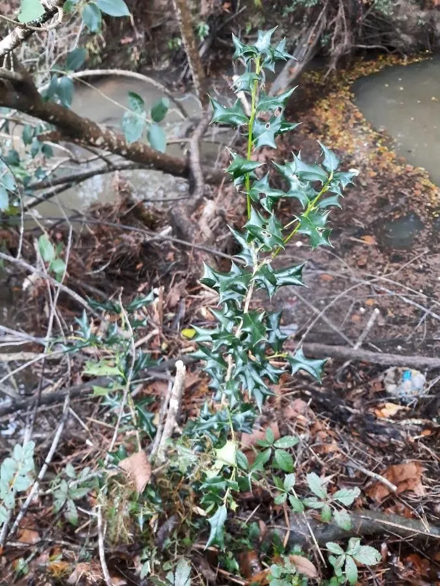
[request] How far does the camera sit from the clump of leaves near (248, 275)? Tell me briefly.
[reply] Estimated at 65.4 cm.
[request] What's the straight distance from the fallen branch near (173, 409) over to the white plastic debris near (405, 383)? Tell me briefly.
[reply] About 54.0 cm apart.
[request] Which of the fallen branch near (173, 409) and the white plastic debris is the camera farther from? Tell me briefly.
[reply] The more distant is the white plastic debris.
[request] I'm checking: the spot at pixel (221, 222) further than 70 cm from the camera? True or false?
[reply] true
